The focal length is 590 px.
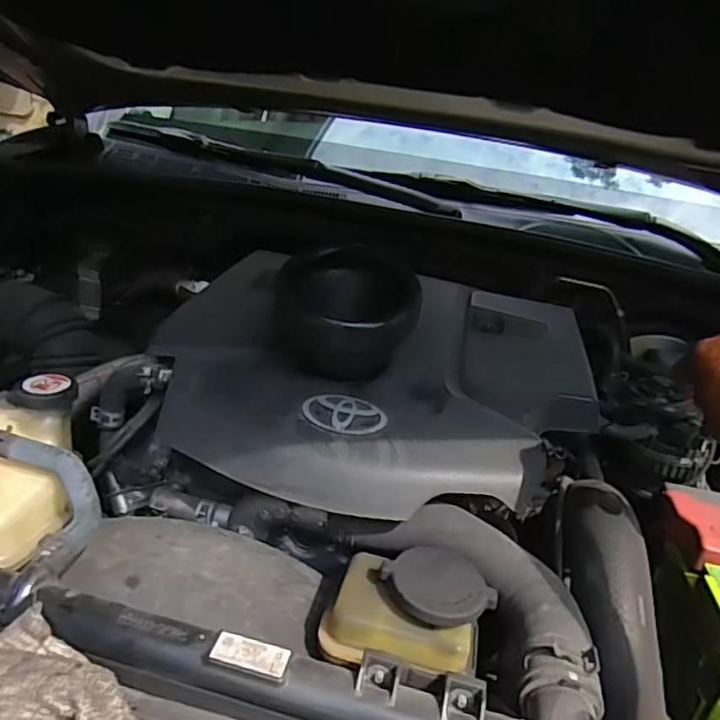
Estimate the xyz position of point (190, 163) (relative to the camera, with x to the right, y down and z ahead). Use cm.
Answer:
(-33.1, -38.4, 115.5)

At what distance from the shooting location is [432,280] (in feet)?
2.83

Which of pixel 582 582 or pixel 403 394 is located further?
pixel 403 394

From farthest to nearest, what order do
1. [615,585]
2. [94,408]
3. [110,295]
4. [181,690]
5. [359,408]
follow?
[110,295]
[94,408]
[359,408]
[615,585]
[181,690]

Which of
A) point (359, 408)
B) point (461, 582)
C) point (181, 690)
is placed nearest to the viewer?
point (181, 690)

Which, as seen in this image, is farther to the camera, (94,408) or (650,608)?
(94,408)

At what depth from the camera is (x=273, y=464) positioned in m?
0.48

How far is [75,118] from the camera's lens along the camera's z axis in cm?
113.0

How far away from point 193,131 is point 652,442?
988 mm

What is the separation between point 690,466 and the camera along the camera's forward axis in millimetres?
699

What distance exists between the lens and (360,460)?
490 mm

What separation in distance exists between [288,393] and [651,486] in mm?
472

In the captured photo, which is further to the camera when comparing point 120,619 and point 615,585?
point 615,585

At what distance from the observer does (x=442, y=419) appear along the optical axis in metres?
0.54

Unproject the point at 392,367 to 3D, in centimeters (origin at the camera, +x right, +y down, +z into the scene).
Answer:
(3.3, 0.7, 59.9)

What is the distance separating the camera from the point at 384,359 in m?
0.57

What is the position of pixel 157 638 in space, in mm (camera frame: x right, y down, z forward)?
(-123, 169, 359)

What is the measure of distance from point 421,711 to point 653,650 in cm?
21.3

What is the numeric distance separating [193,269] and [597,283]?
2.236 ft

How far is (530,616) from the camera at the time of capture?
0.40m

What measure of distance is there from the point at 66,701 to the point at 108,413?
36.3 centimetres

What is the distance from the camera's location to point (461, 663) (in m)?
0.38

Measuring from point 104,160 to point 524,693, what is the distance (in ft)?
3.91
